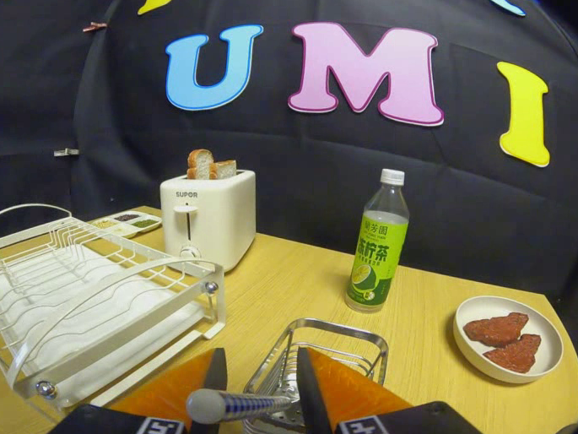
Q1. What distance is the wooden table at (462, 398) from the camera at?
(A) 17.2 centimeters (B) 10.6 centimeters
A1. (A) 17.2 centimeters

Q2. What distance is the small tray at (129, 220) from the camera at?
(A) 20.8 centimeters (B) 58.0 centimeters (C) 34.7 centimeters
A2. (B) 58.0 centimeters

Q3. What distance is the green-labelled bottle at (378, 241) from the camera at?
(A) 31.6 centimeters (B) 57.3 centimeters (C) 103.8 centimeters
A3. (A) 31.6 centimeters

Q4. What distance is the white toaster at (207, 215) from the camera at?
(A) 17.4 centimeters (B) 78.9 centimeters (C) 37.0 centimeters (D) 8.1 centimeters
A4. (C) 37.0 centimeters

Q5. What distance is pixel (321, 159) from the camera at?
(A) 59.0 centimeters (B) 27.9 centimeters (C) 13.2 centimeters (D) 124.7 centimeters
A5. (A) 59.0 centimeters

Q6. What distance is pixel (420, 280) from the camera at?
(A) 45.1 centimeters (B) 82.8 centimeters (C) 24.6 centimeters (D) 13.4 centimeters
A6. (A) 45.1 centimeters

